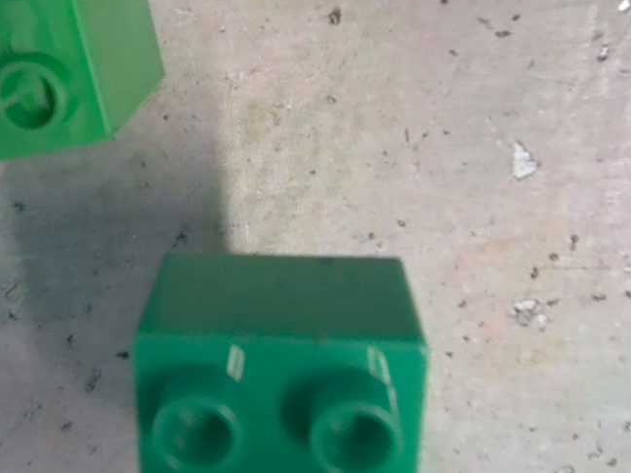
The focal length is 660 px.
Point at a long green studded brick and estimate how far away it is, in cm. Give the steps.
Pixel: (279, 348)
Opposite edges: (140, 471), (416, 471)
Apparent size = 416 - 140 = 276 px
Actual size ≈ 3.1 cm
Distance from the camera = focal length * actual size / apparent size = 660 * 3.1 / 276 = 7.4 cm
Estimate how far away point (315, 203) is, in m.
0.126
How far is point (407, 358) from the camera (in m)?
0.071
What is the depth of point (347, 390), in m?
0.070
